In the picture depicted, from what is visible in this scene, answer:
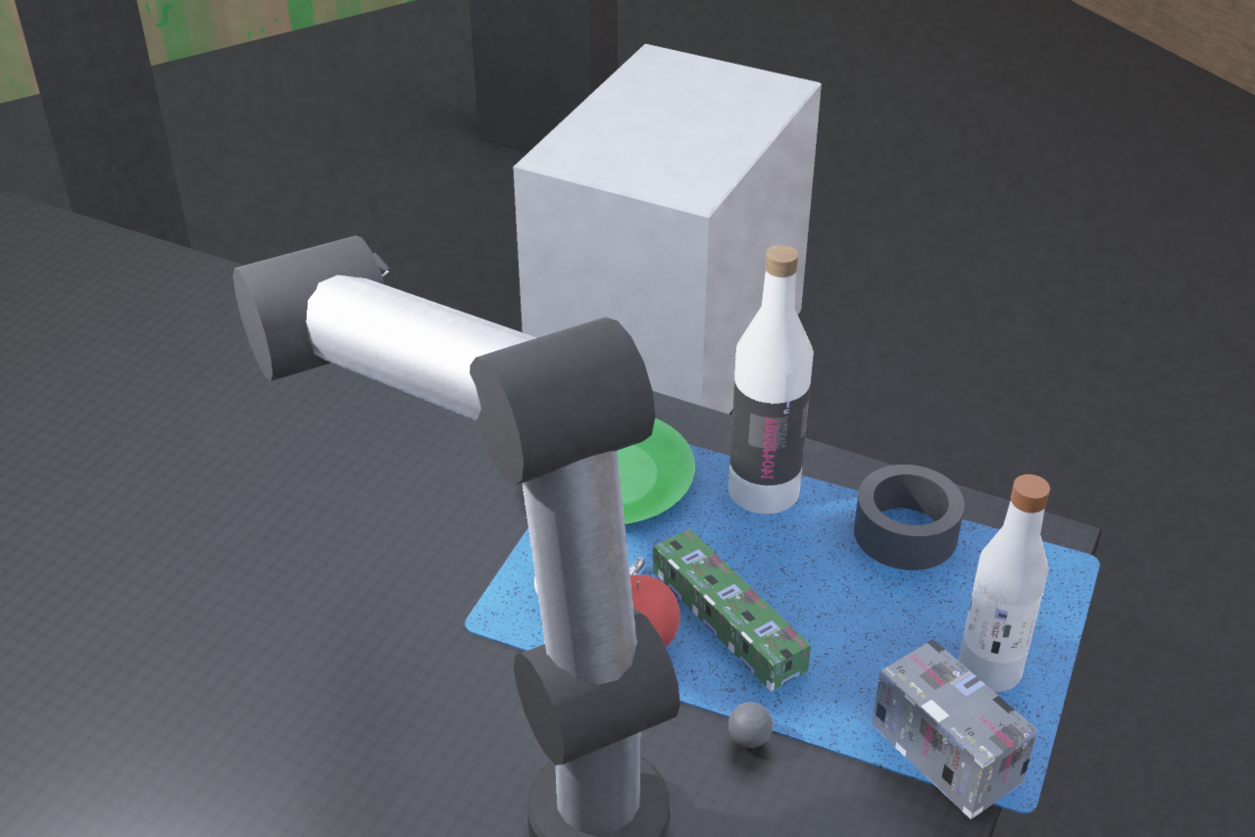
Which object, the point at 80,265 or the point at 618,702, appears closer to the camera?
the point at 618,702

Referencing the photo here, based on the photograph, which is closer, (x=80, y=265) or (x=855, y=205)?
(x=80, y=265)

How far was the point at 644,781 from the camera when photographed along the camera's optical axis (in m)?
1.300

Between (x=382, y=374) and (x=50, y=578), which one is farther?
(x=50, y=578)

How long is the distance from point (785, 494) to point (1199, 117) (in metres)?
2.994

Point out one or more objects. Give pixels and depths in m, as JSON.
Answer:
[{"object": "box", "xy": [953, 727], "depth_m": 1.290}]

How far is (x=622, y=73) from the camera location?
3084mm

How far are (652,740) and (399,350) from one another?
47.3cm

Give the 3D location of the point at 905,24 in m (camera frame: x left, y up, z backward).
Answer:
(-0.824, 1.167, -4.527)

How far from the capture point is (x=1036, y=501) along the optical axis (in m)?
1.283

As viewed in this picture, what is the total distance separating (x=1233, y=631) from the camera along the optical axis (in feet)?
8.801

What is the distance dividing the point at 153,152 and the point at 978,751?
7.326ft

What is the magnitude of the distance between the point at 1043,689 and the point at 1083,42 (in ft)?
11.274

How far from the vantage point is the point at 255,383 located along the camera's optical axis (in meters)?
1.773

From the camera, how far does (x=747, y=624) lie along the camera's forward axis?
1431mm

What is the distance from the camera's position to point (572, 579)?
3.601 ft

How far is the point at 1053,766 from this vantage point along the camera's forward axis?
2459mm

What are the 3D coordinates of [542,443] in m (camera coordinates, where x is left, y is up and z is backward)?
(0.056, -0.017, -1.014)
